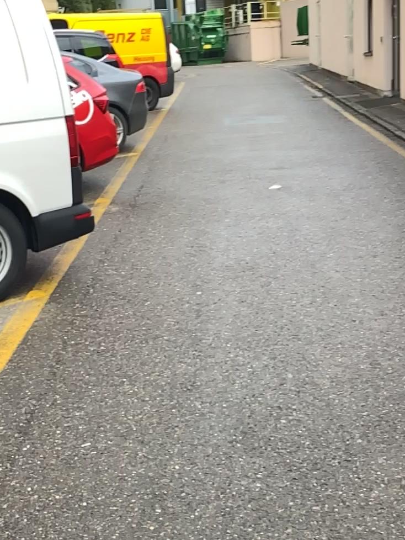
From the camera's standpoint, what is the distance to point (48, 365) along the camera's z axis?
4218 millimetres

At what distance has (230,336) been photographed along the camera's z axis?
4532 mm

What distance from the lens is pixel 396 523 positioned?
9.15 ft

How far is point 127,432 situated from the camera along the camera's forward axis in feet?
11.5

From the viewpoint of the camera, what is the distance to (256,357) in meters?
4.24

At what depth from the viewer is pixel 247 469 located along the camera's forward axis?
3170 millimetres

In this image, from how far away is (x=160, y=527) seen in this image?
2.80 metres
